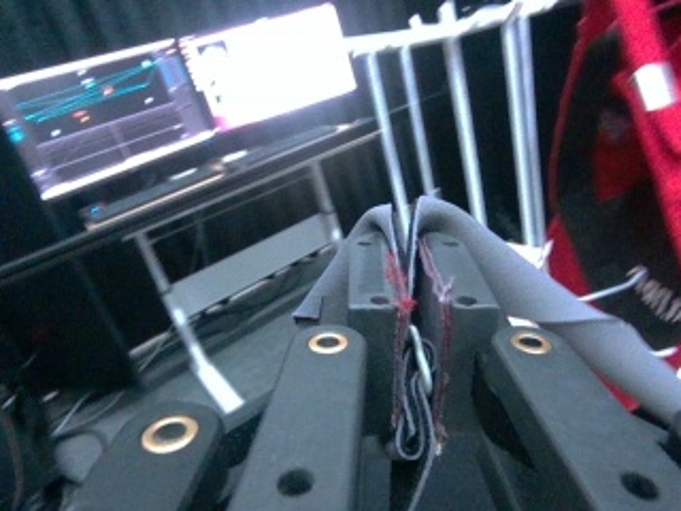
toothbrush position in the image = no toothbrush visible
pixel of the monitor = (164, 90)
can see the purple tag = no
